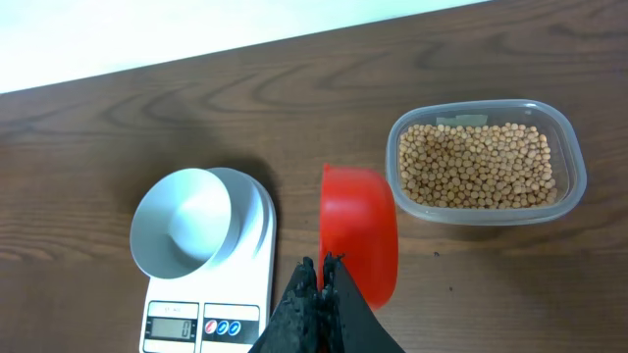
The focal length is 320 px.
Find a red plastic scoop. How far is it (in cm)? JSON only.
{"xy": [358, 221], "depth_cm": 11.1}
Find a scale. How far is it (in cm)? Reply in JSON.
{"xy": [208, 305], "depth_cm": 35.1}
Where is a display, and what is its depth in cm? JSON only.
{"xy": [169, 327], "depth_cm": 35.5}
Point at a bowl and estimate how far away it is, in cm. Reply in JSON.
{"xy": [526, 112], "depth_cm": 30.1}
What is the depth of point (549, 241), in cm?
30.9
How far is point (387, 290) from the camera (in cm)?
11.4
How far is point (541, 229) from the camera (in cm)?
31.5
